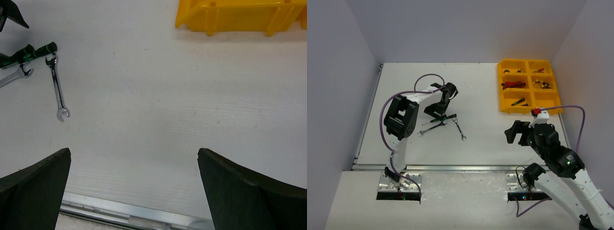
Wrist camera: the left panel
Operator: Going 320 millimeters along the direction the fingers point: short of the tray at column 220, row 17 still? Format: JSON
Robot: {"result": false}
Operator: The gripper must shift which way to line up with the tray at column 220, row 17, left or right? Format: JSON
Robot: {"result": "right"}
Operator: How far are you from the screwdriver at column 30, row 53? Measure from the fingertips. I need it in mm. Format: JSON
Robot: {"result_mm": 406}
